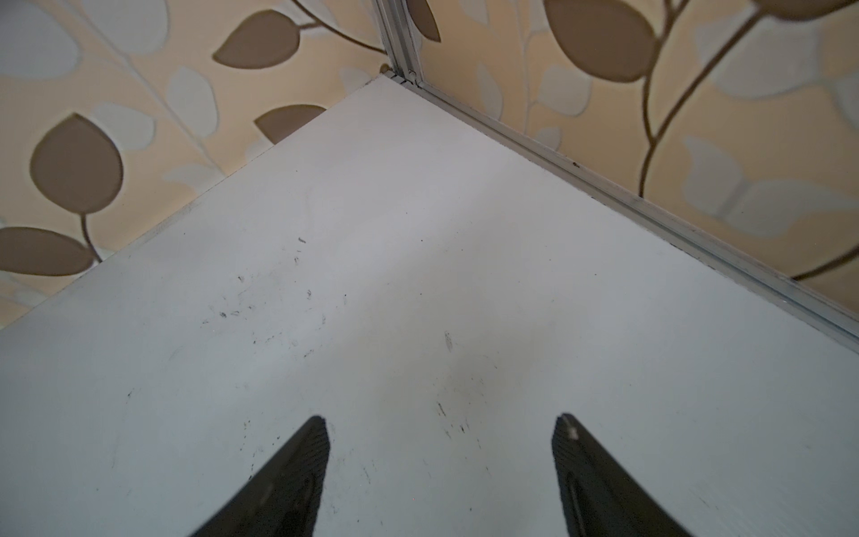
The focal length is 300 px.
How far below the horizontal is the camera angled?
Approximately 55 deg.
